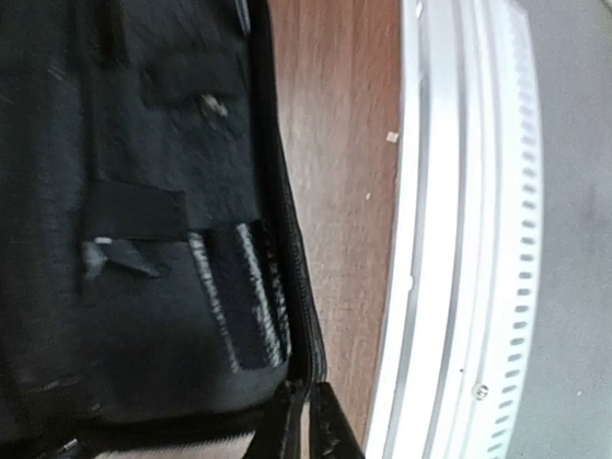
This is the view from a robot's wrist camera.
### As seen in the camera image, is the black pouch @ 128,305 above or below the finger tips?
Above.

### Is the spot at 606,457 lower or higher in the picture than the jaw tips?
Lower.

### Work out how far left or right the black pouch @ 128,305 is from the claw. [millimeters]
59 millimeters left.

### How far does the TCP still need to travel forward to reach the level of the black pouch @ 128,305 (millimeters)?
~24 millimeters.

